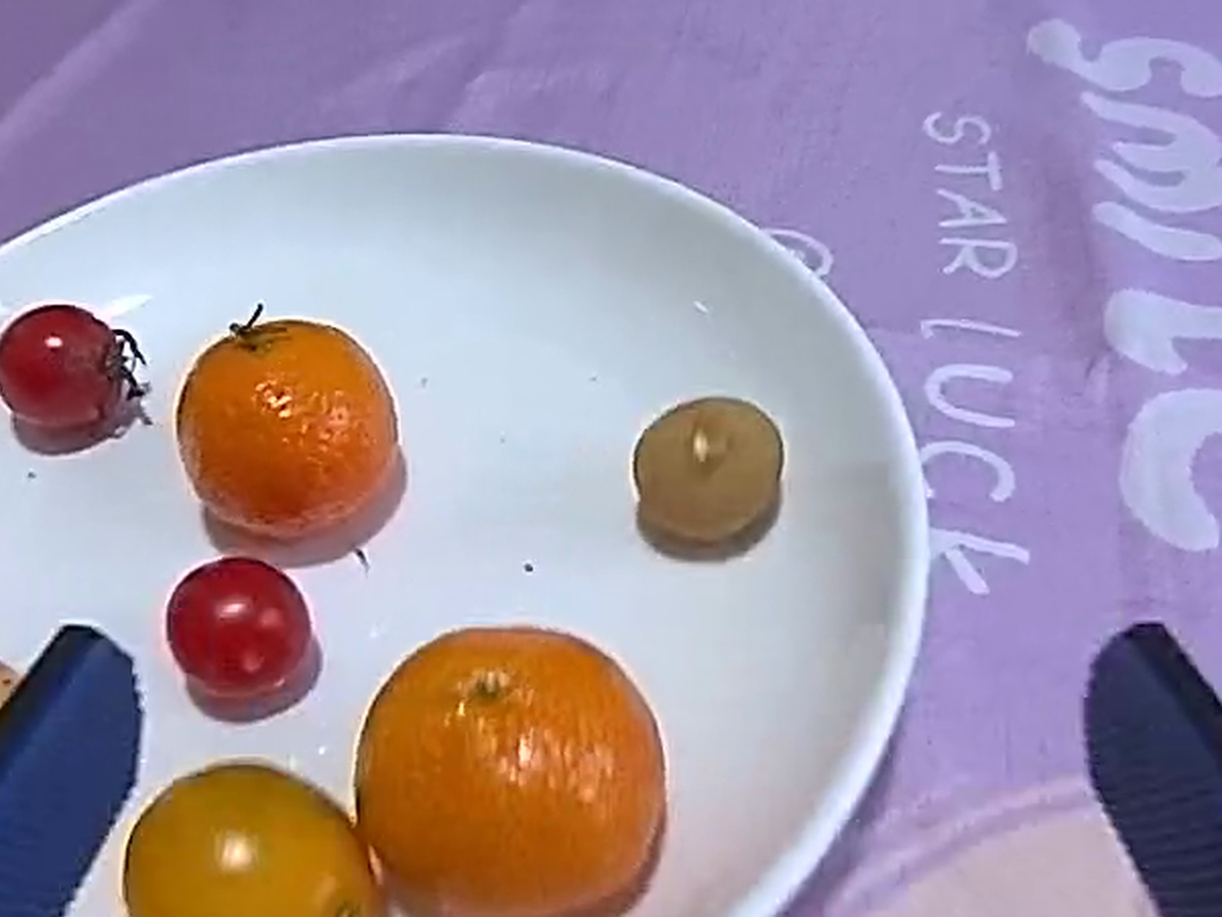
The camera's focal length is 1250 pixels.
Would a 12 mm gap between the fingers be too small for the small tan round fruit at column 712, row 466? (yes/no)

yes

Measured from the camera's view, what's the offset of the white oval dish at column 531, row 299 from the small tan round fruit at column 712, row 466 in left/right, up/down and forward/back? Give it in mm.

39 mm to the left, 32 mm up, 69 mm forward

